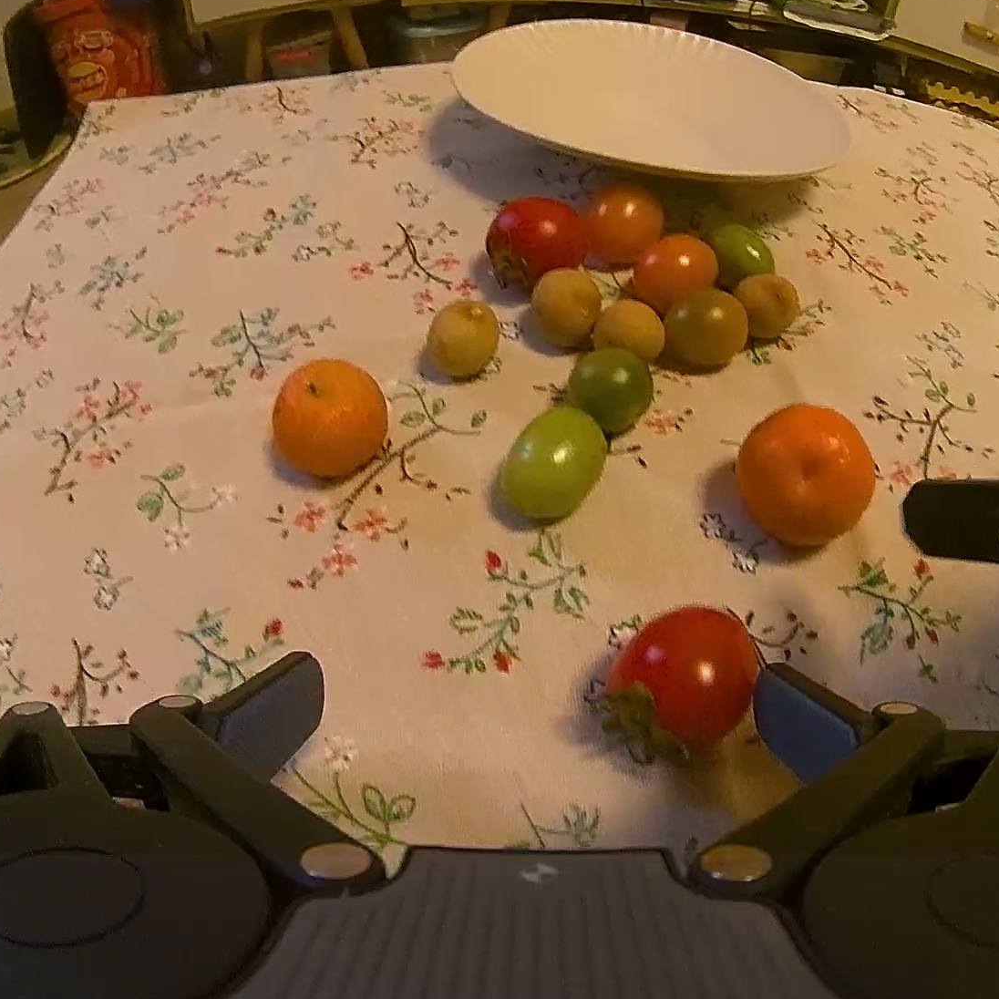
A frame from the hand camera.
<question>Making a collage where they overlap and the real depth order is kept, which of the red tomato located at [684, 675] or the lone small brown fruit located at [461, 336] goes in front?</question>
<answer>The red tomato</answer>
<question>Want the red tomato located at [684, 675] farther from the image centre? Push it from which side, left or right?</question>
<answer>Left</answer>
